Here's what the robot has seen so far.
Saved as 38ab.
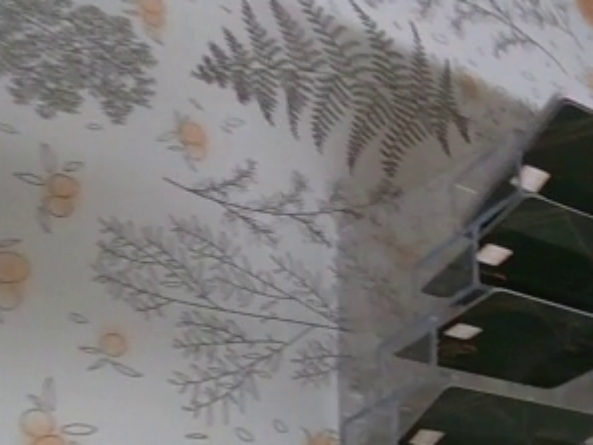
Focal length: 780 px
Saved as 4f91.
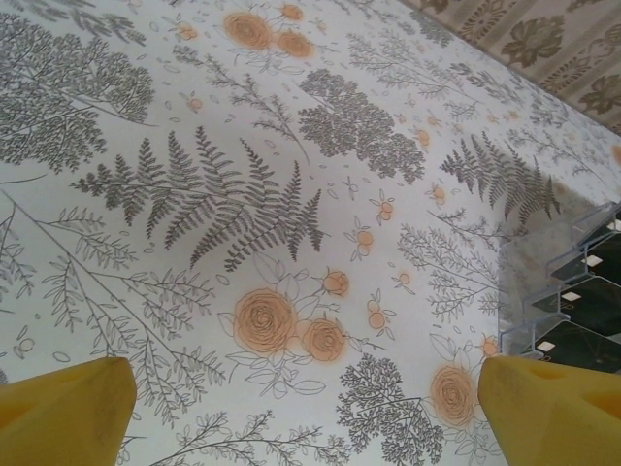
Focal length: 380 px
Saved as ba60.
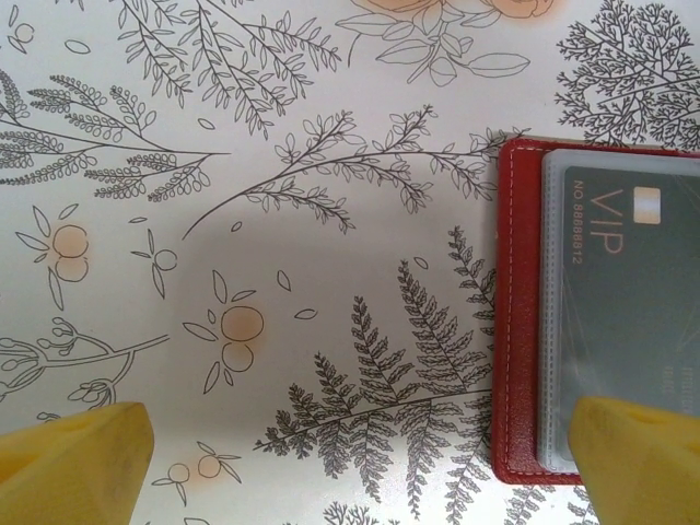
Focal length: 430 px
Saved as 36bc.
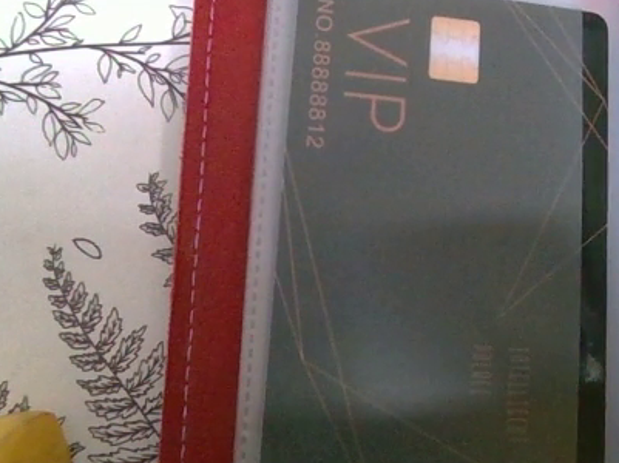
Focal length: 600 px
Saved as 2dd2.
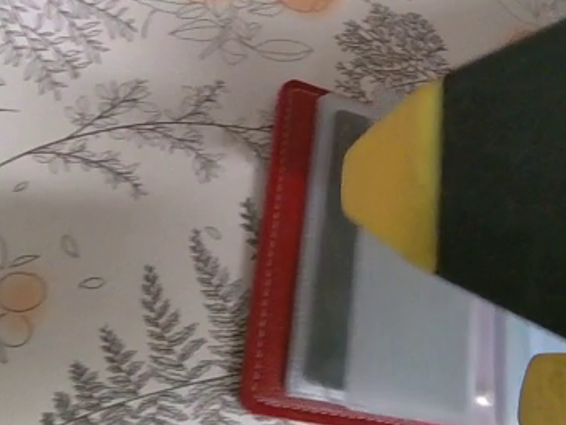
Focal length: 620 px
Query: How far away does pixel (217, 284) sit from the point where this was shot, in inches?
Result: ~7.3 inches
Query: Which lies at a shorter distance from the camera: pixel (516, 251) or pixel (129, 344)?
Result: pixel (516, 251)
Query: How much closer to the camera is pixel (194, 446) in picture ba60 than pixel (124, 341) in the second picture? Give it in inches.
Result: 2.9 inches
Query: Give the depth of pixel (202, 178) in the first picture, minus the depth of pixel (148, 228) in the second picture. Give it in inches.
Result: 3.1 inches
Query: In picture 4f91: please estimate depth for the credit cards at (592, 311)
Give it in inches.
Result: ~11.4 inches
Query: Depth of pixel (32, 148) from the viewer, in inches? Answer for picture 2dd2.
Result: ~6.8 inches
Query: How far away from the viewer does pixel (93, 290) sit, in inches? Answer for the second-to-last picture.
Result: ~4.0 inches
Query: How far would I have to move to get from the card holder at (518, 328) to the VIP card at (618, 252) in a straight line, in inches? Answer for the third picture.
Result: ~1.5 inches
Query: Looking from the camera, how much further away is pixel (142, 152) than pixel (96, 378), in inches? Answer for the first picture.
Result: ~1.7 inches
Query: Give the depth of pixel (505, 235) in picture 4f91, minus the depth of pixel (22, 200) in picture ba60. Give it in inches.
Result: 8.6 inches
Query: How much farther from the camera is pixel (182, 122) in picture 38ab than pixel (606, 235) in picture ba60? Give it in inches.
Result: 7.2 inches
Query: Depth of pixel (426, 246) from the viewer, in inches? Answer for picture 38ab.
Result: ~14.2 inches
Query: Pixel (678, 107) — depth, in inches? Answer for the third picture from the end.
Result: ~5.6 inches
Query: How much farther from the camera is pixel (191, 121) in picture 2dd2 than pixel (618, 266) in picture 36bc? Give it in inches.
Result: 3.7 inches
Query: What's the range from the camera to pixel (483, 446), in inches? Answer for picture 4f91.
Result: ~10.3 inches
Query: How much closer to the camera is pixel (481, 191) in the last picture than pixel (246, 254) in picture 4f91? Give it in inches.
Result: 5.3 inches
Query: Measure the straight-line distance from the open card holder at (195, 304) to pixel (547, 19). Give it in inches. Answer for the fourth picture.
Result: ~3.1 inches
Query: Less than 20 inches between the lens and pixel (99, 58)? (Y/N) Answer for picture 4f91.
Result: Y
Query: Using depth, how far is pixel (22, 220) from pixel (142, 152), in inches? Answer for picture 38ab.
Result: ~2.2 inches
